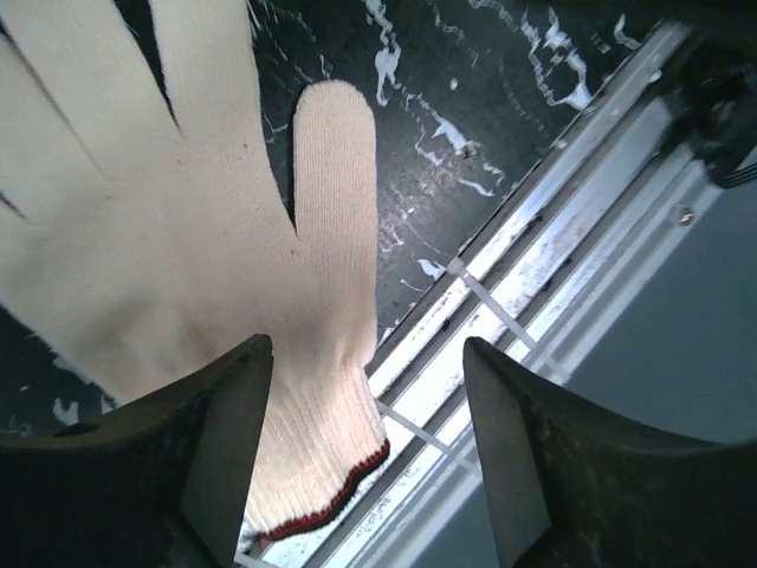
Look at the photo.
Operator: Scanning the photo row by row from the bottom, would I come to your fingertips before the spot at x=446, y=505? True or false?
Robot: false
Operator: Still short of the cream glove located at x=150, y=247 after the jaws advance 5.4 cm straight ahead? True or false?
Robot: false
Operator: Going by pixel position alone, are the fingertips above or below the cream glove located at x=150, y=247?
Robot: below
